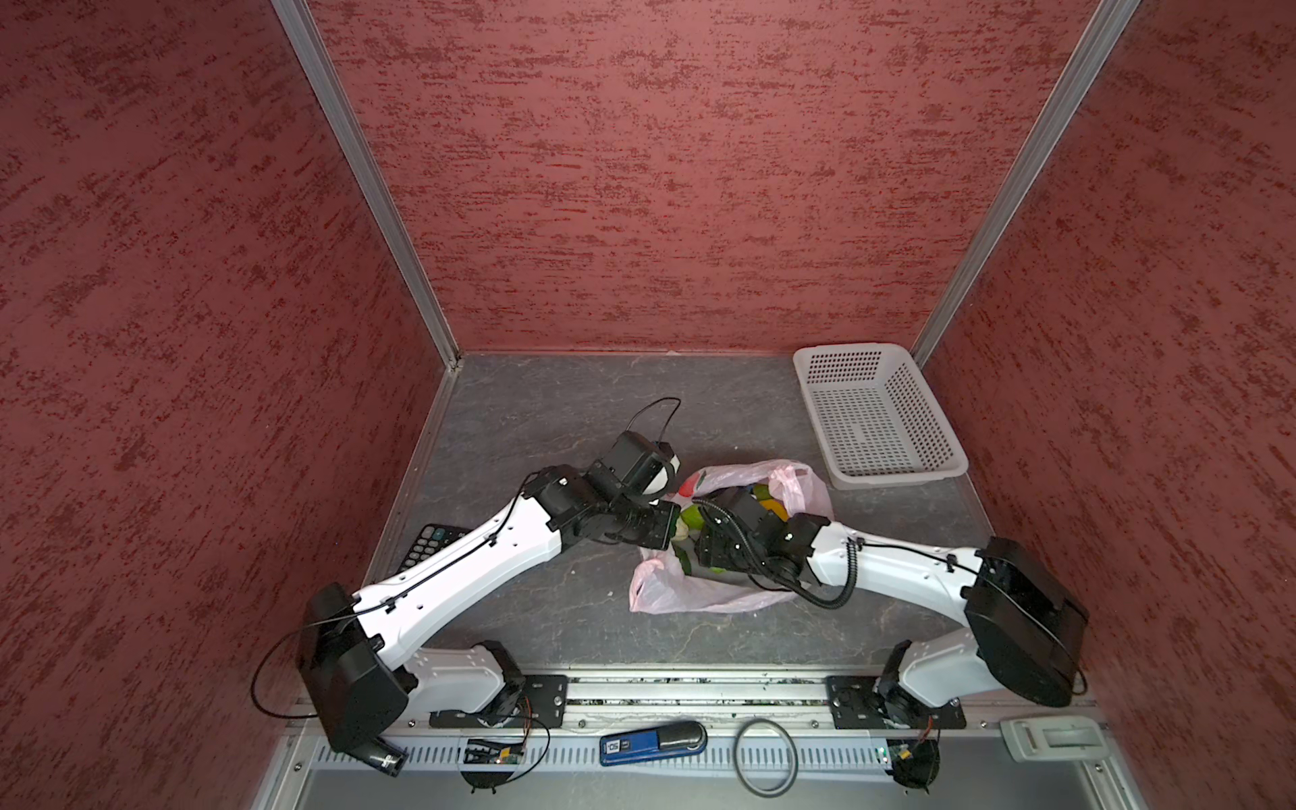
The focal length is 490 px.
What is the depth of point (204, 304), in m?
0.596
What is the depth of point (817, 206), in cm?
96.1
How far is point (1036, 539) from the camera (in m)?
0.885
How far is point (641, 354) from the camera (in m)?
1.266
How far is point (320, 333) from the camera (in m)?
0.797
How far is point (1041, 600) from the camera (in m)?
0.473
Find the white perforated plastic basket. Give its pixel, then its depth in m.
(874, 414), 1.122 m
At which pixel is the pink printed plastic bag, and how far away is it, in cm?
(661, 583), 67.1 cm
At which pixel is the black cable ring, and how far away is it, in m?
(794, 749), 0.710 m
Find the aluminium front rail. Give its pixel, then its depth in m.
(502, 703), 0.643 m
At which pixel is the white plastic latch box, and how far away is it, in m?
(1031, 738), 0.695 m
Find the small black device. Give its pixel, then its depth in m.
(369, 746), 0.690 m
